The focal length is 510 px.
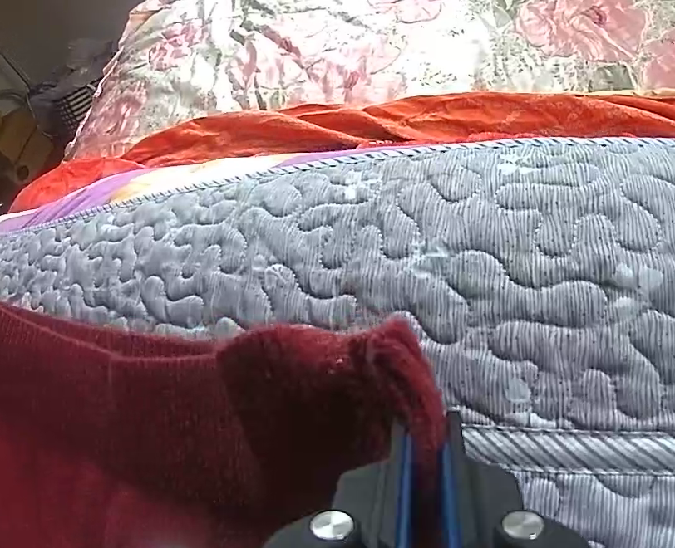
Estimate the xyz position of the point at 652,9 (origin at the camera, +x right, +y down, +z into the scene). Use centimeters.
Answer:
(42.1, -38.8, 54.5)

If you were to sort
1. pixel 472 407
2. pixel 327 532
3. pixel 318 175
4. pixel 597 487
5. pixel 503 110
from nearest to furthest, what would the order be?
pixel 327 532 → pixel 597 487 → pixel 472 407 → pixel 318 175 → pixel 503 110

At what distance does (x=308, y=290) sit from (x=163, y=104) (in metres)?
0.767

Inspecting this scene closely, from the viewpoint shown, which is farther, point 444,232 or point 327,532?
point 444,232

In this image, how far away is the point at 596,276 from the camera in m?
0.170

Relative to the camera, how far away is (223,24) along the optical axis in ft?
3.007

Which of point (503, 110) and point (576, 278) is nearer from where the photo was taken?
point (576, 278)

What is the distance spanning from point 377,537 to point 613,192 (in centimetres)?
17.0

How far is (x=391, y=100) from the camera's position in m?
0.649

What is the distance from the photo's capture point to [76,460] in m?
0.183

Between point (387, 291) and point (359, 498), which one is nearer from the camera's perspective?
point (359, 498)

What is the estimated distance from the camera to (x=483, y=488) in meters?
0.082

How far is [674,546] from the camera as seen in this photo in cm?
12.5

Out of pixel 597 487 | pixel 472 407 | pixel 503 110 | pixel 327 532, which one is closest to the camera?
pixel 327 532

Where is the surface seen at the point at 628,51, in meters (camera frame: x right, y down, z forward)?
(0.363, -0.300, 0.535)

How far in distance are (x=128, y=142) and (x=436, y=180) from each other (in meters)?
0.779

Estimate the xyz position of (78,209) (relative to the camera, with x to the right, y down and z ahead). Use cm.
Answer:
(-24.4, -6.1, 42.9)

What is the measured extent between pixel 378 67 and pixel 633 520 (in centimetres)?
67.9

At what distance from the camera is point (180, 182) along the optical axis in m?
0.350

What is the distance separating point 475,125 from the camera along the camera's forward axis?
55.6 cm

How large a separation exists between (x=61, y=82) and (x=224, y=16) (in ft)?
4.328

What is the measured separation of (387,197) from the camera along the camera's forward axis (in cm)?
23.2

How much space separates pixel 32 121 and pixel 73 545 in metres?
2.375
